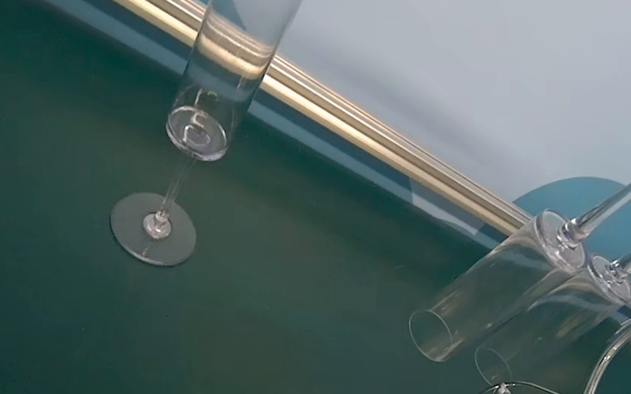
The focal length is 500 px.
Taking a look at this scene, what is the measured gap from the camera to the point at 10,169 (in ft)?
1.314

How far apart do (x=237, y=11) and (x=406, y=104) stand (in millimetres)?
349

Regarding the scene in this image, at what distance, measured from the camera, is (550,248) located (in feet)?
0.997

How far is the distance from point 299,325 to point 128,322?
14.6 centimetres

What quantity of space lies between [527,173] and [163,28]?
47.4cm

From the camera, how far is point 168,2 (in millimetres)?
500

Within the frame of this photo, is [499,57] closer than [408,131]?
Yes

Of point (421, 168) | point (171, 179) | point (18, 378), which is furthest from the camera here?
point (421, 168)

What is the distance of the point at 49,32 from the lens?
50.7cm

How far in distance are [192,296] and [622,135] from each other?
0.560 metres

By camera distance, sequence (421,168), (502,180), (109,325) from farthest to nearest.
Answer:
(502,180), (421,168), (109,325)

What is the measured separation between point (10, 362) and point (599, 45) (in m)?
0.610

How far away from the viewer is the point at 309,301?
473 mm

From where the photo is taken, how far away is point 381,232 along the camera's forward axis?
60.1 cm

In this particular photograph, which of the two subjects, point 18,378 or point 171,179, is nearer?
point 18,378

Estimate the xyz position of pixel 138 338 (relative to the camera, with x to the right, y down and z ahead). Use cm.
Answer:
(-12.6, 9.8, 36.7)

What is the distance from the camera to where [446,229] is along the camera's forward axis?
688 mm

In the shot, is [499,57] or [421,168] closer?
[499,57]

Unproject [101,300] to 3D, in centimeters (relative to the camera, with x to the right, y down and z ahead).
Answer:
(-15.1, 7.3, 37.1)

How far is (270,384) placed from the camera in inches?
15.69

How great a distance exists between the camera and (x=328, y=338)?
461 millimetres

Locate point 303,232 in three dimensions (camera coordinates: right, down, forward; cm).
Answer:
(-1.0, 4.0, 52.8)

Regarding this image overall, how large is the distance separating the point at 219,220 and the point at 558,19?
403 millimetres
